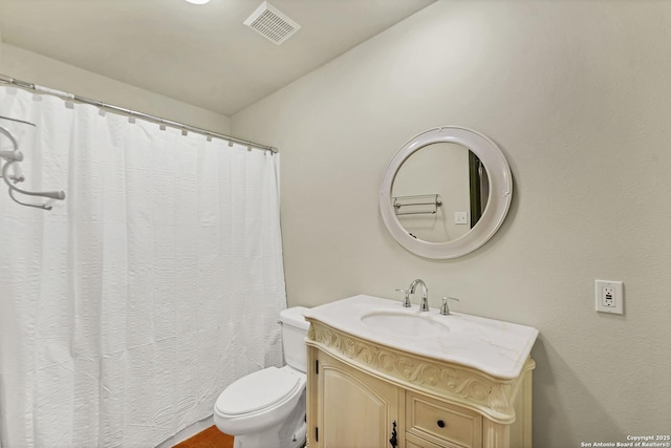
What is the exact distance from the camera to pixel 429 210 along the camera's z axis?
4.70ft

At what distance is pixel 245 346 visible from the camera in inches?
79.3

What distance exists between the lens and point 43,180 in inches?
51.3

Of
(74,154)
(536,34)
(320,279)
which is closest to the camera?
(536,34)

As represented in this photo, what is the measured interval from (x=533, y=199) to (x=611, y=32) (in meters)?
0.64

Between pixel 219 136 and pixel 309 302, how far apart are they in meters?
1.37

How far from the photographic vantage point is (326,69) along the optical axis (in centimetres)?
192

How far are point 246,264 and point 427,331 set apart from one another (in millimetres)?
1350

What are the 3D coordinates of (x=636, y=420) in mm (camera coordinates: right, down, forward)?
(1046, 680, 949)

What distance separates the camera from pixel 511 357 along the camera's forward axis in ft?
2.80

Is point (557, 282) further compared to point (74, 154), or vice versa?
point (74, 154)

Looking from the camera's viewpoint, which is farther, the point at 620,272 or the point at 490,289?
the point at 490,289

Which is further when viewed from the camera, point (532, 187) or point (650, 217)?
point (532, 187)

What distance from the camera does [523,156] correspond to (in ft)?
3.85

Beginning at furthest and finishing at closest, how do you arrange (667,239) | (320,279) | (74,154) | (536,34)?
(320,279), (74,154), (536,34), (667,239)

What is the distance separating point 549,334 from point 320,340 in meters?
0.96

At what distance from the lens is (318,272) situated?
1.98m

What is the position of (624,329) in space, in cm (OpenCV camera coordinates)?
(103, 38, 97)

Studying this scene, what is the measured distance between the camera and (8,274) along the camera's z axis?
1.21 metres

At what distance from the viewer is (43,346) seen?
4.19ft

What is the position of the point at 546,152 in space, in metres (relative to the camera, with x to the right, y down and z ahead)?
(0.86, -0.29, 1.12)

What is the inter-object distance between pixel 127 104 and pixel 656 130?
3.06m

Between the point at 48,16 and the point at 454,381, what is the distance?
2.58 m
